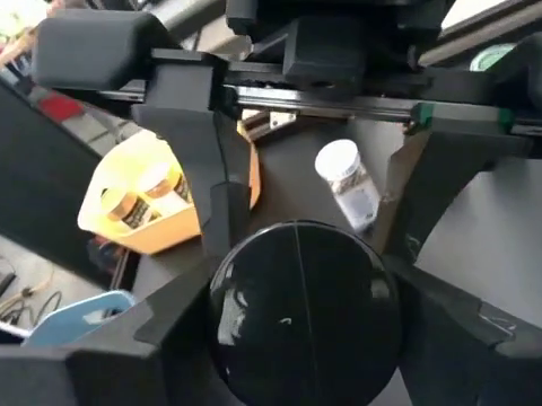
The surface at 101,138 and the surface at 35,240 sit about 172.9 cm from each other.
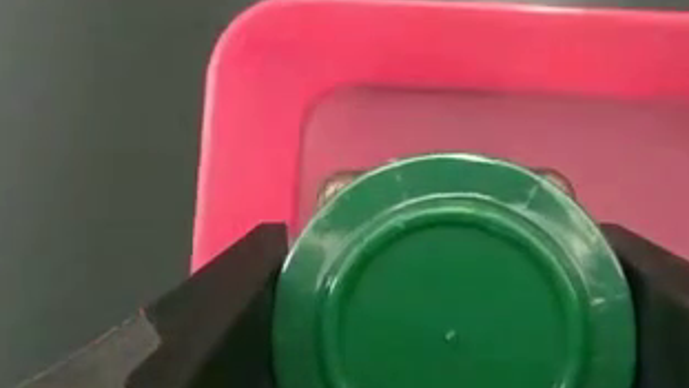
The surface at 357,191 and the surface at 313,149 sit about 13.6 cm from each other.
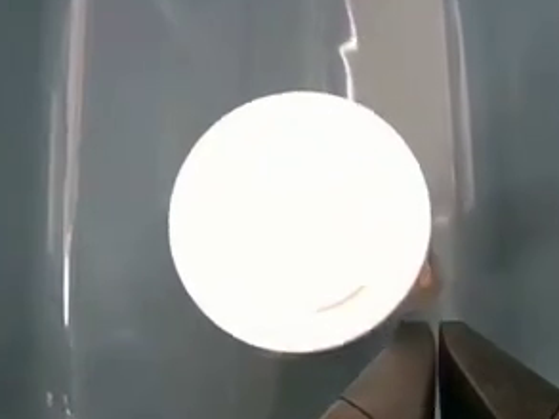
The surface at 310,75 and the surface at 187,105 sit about 4.5 cm from each other.
